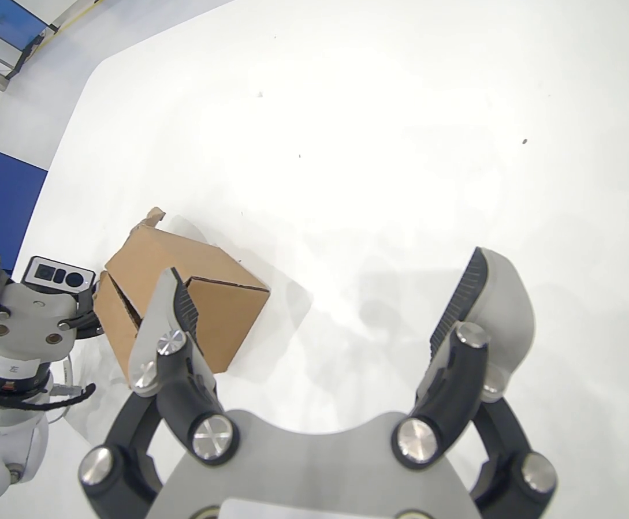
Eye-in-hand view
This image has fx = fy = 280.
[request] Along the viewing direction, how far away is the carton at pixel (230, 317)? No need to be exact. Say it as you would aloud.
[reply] Two hundred ten millimetres.
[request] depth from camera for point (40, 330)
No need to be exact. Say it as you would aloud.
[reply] Two hundred thirteen millimetres.
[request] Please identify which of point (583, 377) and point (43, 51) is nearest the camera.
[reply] Point (583, 377).
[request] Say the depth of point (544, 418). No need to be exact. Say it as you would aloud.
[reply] One hundred forty-four millimetres.
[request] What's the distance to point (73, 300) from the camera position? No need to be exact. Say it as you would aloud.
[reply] Two hundred forty-two millimetres.
